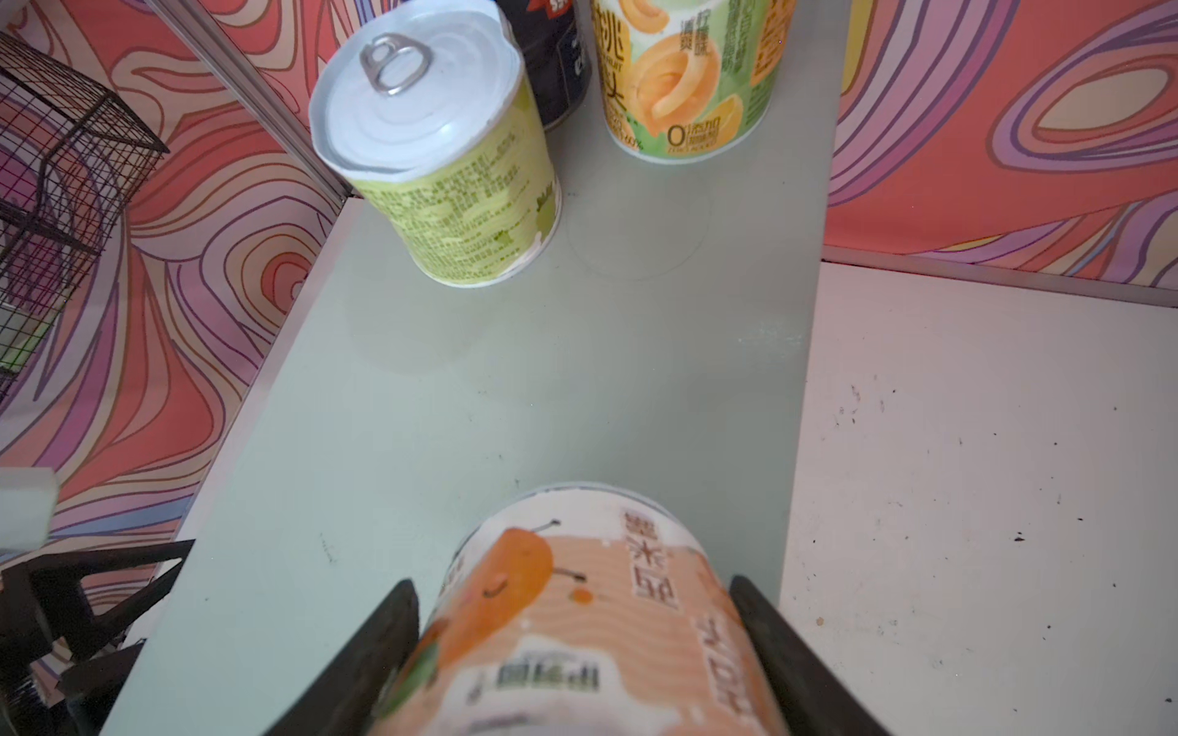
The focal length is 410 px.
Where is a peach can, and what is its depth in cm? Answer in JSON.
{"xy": [689, 57], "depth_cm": 13.9}
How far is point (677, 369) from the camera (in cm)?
14.9
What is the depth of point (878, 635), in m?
0.386
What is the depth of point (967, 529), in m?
0.399
